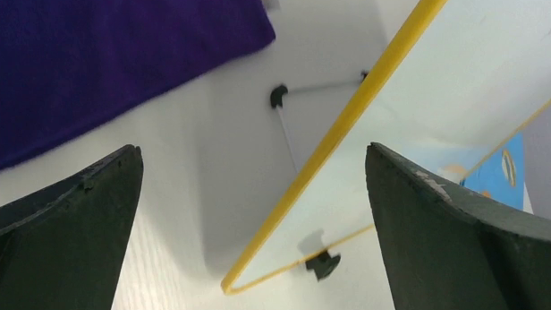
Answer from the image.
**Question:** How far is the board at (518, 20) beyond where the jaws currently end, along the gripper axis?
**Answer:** 0.055 meters

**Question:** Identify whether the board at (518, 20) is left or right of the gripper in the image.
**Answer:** Right

